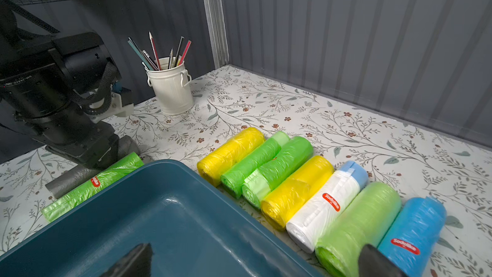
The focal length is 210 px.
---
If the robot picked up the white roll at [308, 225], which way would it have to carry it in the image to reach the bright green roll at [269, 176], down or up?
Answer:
Up.
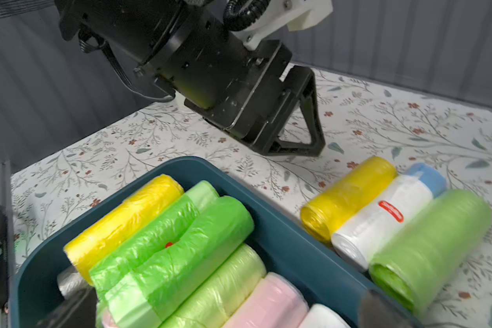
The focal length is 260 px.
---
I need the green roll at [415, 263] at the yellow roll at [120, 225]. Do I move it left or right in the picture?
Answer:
Left.
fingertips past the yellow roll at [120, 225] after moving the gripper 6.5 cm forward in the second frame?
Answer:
No.
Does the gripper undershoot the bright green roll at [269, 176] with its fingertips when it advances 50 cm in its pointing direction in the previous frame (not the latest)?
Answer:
No.
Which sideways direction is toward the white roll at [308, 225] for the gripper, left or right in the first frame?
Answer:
Right.
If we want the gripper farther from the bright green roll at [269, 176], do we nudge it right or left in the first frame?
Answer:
Left.
